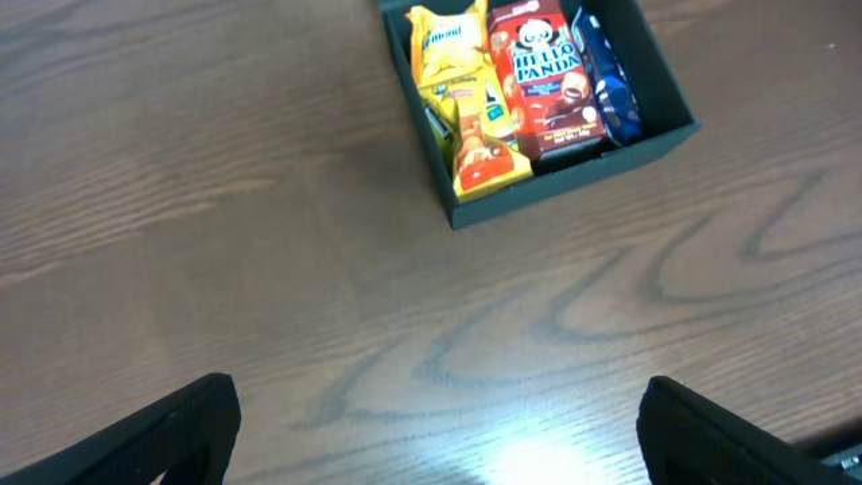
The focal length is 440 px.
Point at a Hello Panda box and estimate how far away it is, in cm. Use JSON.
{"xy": [534, 53], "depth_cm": 37.9}
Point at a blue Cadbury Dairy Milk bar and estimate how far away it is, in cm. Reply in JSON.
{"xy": [614, 96], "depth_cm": 37.9}
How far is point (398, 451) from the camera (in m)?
0.37
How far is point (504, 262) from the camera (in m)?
0.40
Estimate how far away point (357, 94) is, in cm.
43.3
